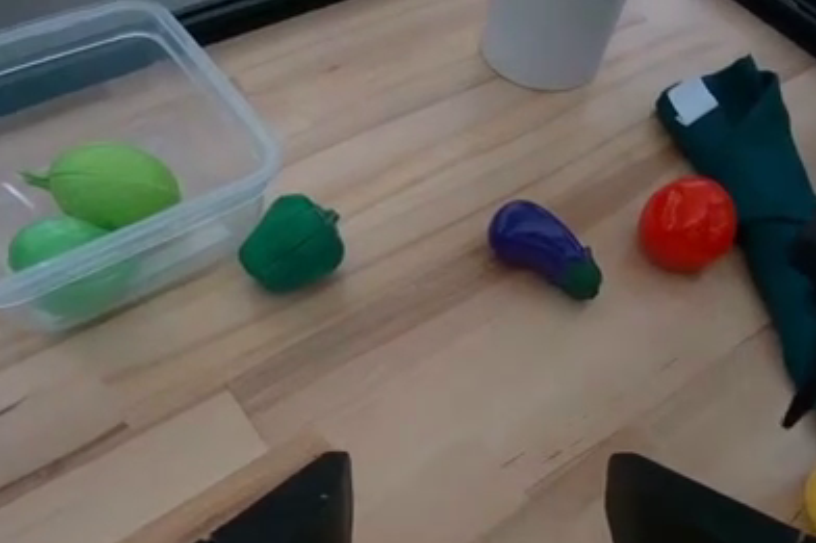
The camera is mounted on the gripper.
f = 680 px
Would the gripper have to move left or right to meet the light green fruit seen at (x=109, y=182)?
Left.
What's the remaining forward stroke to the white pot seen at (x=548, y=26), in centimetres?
41.2 centimetres.
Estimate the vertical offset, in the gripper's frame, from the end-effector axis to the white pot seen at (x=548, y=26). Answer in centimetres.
It's 12.2 centimetres up.
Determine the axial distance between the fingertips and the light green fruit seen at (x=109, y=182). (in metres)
That'd be 0.268 metres.
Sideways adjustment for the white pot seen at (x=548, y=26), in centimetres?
7.5 centimetres to the right, approximately.
